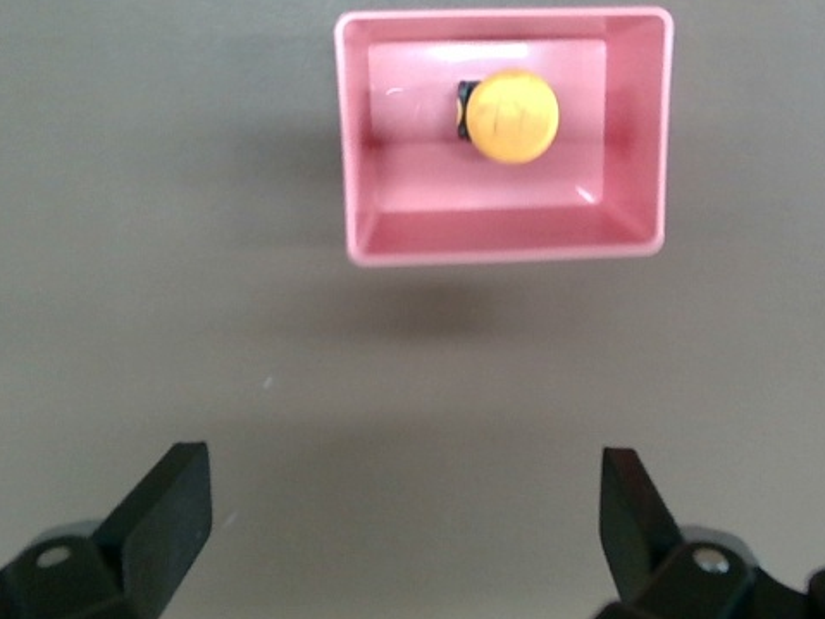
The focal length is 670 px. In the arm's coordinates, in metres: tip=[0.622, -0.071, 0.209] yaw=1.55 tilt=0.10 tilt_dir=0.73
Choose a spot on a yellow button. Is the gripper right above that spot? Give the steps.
Yellow button: at (512, 116)
Where the gripper would land: (406, 258)
Offset right in the picture ≈ 0.044 m
Offset up in the picture ≈ 0.080 m
Picture right, in the arm's axes = (cos(yaw), sin(yaw)) = (cos(1.55), sin(1.55)) = (0.021, 1.000)
Picture up, in the arm's axes = (-sin(yaw), cos(yaw)) = (-1.000, 0.021)
Move = offset right · picture right + offset up · picture up = 0.044 · (0.021, 1.000) + 0.080 · (-1.000, 0.021) = (-0.079, 0.046) m
New position = tip + move = (0.622, -0.071) + (-0.079, 0.046) = (0.543, -0.025) m
Distance to move = √((-0.079)² + 0.046²) = 0.091 m
Lined up (within 0.02 m)? 0.091 ≥ 0.02, so no
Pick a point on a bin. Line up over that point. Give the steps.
Bin: at (641, 135)
Where the gripper would land: (406, 258)
Offset right in the picture ≈ 0.115 m
Offset up in the picture ≈ 0.068 m
Picture right, in the arm's axes = (cos(yaw), sin(yaw)) = (cos(1.55), sin(1.55)) = (0.021, 1.000)
Picture up, in the arm's axes = (-sin(yaw), cos(yaw)) = (-1.000, 0.021)
Move = offset right · picture right + offset up · picture up = 0.115 · (0.021, 1.000) + 0.068 · (-1.000, 0.021) = (-0.066, 0.116) m
New position = tip + move = (0.622, -0.071) + (-0.066, 0.116) = (0.556, 0.045) m
Distance to move = √((-0.066)² + 0.116²) = 0.133 m
Lined up before the move (within 0.02 m)? 0.133 ≥ 0.02, so no
